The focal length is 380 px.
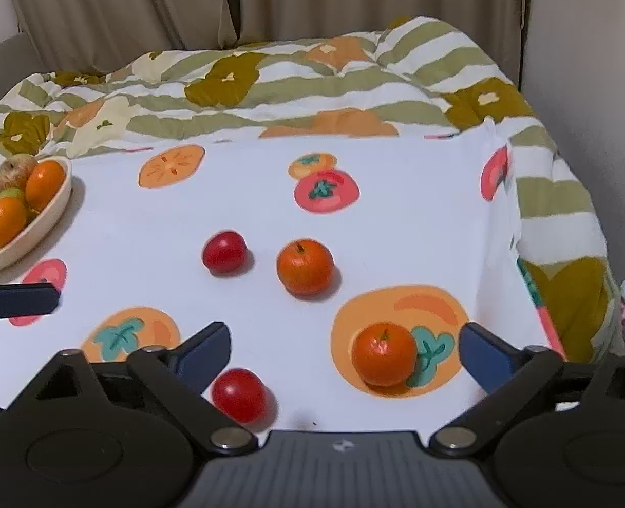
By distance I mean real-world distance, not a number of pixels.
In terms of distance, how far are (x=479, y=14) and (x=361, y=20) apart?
43.6cm

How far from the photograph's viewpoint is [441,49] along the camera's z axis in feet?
2.882

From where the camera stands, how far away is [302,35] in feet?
4.087

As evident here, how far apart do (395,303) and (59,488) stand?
0.231 meters

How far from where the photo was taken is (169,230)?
1.100 feet

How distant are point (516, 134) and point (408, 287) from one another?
0.505 m

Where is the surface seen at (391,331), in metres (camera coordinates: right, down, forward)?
(0.042, 0.042, 0.204)

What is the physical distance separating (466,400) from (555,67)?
1.124 metres

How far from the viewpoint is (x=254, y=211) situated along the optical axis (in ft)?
1.100

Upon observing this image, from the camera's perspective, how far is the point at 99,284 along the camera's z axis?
300 mm

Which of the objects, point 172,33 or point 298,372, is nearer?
point 298,372

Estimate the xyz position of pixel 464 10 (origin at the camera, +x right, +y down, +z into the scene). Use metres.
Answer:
(0.531, -0.869, 1.088)

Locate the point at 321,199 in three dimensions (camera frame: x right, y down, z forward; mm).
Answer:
(8, -48, 335)

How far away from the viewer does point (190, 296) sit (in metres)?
0.279

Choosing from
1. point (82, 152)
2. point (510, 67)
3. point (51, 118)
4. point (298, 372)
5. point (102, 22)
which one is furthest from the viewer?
point (102, 22)

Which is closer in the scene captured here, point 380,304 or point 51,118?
point 380,304

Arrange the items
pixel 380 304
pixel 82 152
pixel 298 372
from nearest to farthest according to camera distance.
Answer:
pixel 298 372
pixel 380 304
pixel 82 152

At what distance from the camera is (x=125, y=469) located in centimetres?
4.5

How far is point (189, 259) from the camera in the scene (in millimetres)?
306

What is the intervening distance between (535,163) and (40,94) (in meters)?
1.622

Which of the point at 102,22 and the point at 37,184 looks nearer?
the point at 37,184

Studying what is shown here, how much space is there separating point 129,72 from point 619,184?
1.678m

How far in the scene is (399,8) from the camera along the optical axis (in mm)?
1131
